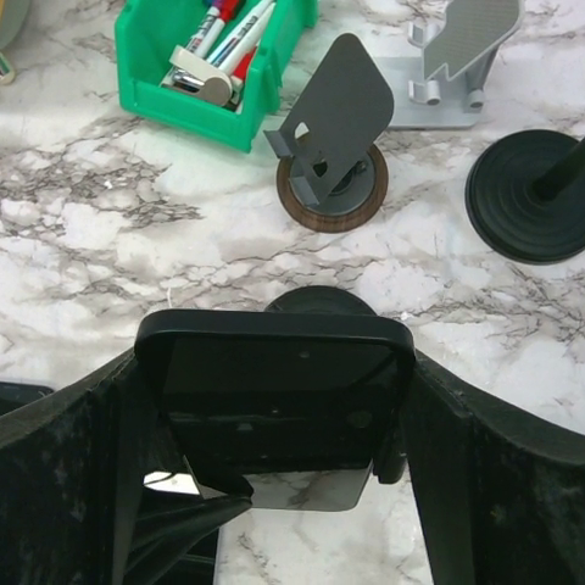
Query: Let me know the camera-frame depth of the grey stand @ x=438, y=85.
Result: Around 36.5 cm.
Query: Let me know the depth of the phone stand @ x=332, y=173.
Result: Around 33.0 cm.
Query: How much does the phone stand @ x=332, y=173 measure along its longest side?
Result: Around 14.3 cm.
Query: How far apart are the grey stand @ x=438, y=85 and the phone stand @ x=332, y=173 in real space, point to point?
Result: Around 11.9 cm.
